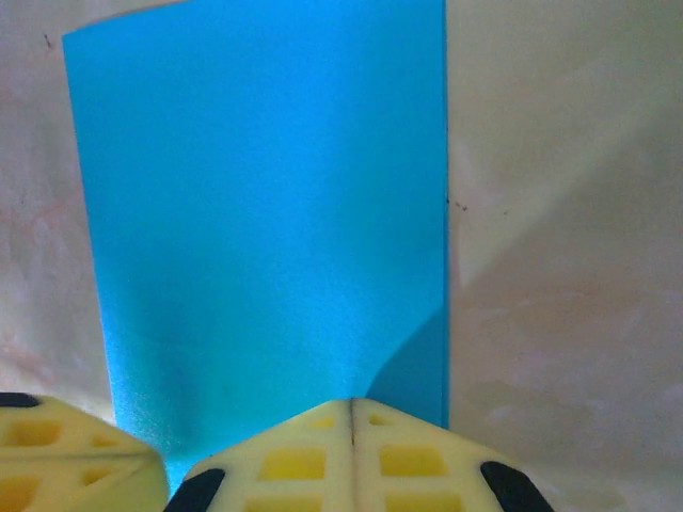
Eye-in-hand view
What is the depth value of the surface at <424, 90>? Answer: That's 7.4 centimeters.
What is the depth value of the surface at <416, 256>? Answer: That's 8.1 centimeters.
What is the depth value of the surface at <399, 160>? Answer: That's 7.8 centimeters.
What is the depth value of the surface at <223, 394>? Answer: That's 11.2 centimeters.
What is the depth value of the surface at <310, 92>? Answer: That's 8.4 centimeters.
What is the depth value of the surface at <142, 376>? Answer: That's 12.7 centimeters.
